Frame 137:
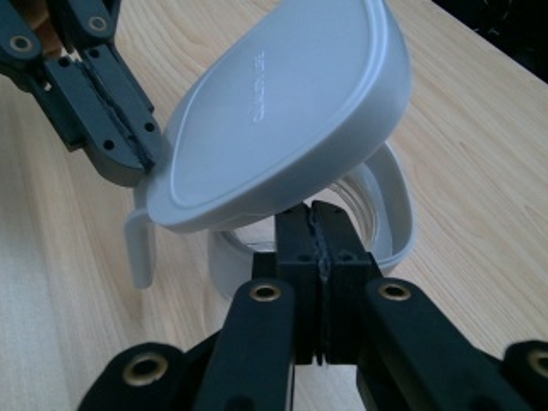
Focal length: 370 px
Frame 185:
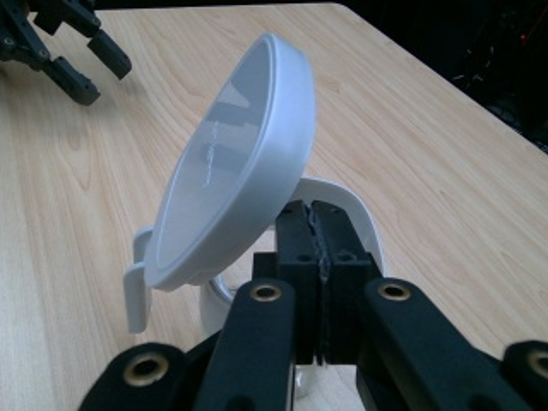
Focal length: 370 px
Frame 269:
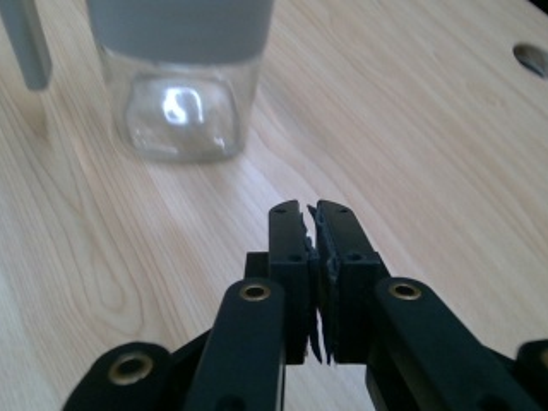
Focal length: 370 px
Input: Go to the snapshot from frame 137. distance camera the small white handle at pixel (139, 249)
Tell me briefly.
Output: Looks like 159 mm.
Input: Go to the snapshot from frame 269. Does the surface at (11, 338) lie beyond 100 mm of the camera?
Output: yes
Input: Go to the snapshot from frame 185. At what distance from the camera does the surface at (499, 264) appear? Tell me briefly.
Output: Roughly 306 mm from the viewpoint.
